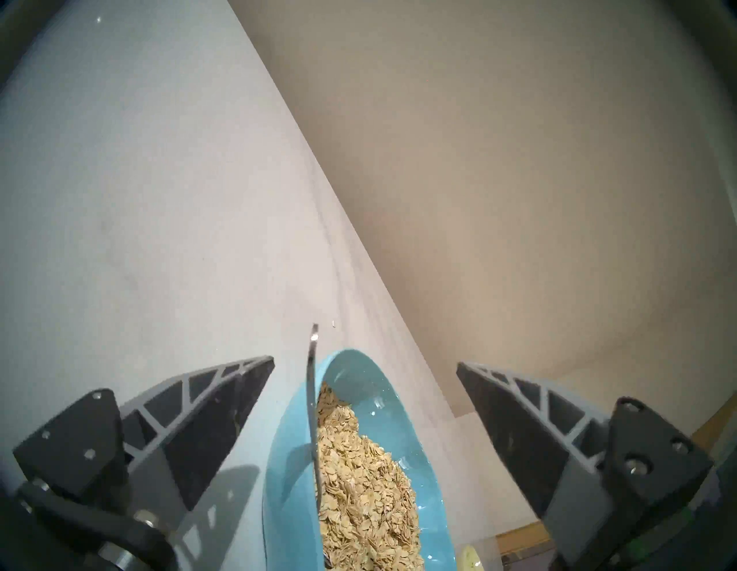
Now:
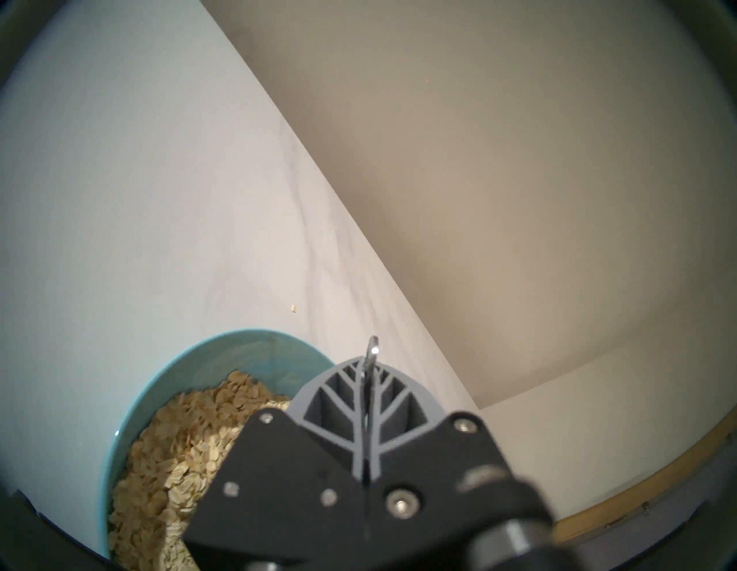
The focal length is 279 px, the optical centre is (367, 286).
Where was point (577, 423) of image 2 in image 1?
hidden
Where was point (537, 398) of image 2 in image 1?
hidden
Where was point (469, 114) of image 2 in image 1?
[470, 148]
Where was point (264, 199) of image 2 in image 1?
[302, 221]
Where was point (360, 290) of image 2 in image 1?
[369, 305]
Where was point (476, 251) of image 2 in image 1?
[464, 271]
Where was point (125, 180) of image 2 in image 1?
[215, 206]
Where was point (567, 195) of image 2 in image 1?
[550, 227]
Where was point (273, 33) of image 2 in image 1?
[296, 46]
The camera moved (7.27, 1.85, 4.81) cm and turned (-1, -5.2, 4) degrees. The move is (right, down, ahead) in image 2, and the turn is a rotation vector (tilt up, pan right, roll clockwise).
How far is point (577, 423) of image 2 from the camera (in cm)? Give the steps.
Match in image 1: hidden, so can't triangulate
Depth ~ 101.9 cm
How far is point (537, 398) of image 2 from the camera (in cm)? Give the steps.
Match in image 1: hidden, so can't triangulate
Depth ~ 122.4 cm
